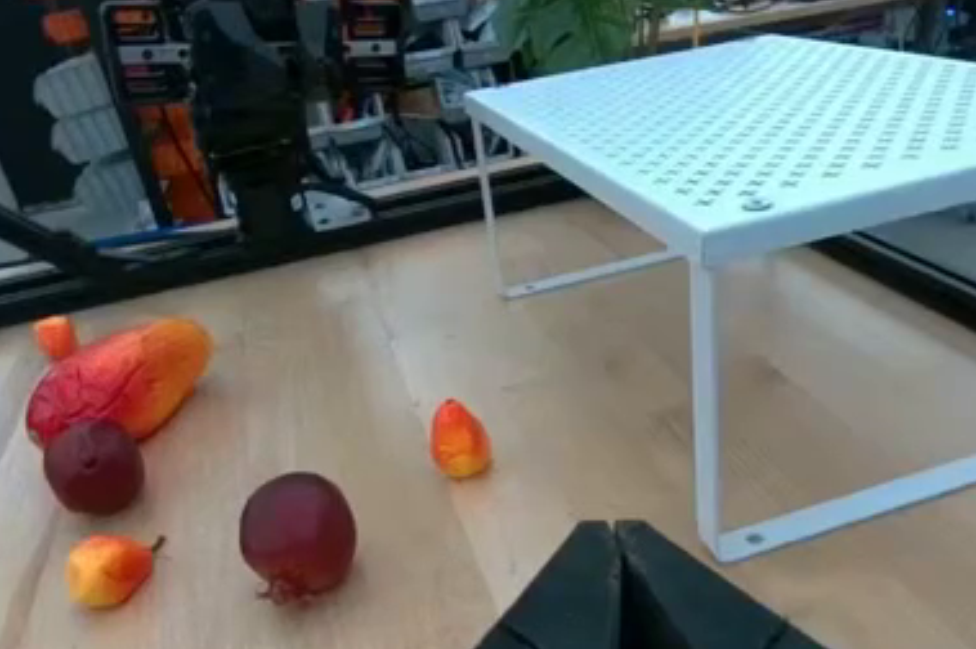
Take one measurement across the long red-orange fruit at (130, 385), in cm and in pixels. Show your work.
True size ≈ 9.6 cm
Endpoints: (27, 420), (206, 360)
Size in pixels = √((206 - 27)² + (420 - 360)²) = 189 px
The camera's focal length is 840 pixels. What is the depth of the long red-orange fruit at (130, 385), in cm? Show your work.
Depth = focal length × true size / size in pixels = 840 × 9.6 / 189 = 42.7 cm
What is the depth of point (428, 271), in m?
0.59
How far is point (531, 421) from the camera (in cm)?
41.2
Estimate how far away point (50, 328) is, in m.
0.55
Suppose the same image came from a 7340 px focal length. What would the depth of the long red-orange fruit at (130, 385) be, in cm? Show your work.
Depth = focal length × true size / size in pixels = 7340 × 9.6 / 189 = 372.8 cm
